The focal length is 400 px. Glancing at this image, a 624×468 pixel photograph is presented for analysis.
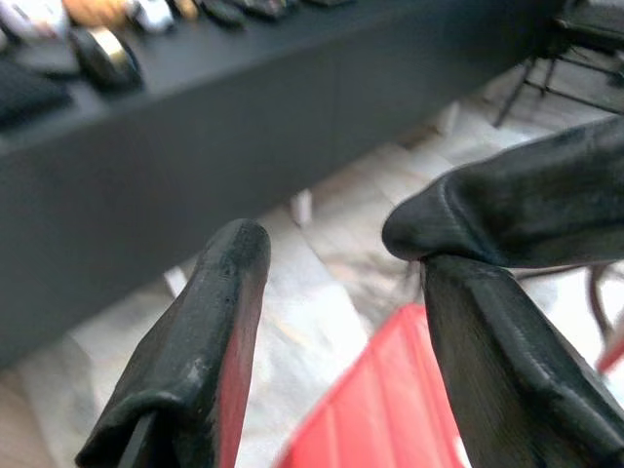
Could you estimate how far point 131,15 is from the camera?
755 mm

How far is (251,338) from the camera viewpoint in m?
0.082

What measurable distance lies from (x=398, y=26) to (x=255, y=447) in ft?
3.051

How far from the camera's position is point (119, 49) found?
1.832 ft

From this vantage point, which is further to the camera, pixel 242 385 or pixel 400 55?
pixel 400 55

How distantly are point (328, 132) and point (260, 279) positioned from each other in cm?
84.1

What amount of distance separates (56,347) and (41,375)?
6.7 centimetres

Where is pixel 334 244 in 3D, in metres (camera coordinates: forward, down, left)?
(1.156, 0.037, -0.052)

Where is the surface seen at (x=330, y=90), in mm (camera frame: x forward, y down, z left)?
(838, -297, -27)

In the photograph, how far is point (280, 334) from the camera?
37.47 inches

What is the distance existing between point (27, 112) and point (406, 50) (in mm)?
771

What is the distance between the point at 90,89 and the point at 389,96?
0.669m

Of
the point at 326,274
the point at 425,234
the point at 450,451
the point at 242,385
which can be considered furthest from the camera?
the point at 326,274

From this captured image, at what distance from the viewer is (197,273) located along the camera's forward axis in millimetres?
74

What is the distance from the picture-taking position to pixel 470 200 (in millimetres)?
91

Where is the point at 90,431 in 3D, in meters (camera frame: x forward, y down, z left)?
(0.799, 0.406, 0.460)

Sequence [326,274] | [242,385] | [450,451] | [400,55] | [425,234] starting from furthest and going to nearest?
[326,274]
[400,55]
[450,451]
[425,234]
[242,385]

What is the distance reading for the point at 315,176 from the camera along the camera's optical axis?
0.962 metres

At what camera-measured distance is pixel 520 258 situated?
86 millimetres

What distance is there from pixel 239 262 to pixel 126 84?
61.6 centimetres

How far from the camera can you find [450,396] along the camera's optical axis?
0.282ft

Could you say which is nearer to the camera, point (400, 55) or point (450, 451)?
point (450, 451)

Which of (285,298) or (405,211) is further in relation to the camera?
(285,298)
